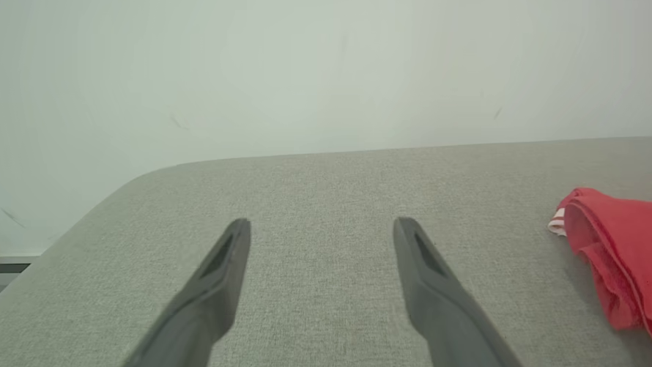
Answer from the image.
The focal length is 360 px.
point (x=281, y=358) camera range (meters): 0.22
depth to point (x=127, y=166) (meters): 0.73
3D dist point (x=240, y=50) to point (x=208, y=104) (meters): 0.11
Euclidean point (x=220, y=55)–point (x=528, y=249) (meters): 0.57
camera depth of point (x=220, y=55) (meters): 0.64
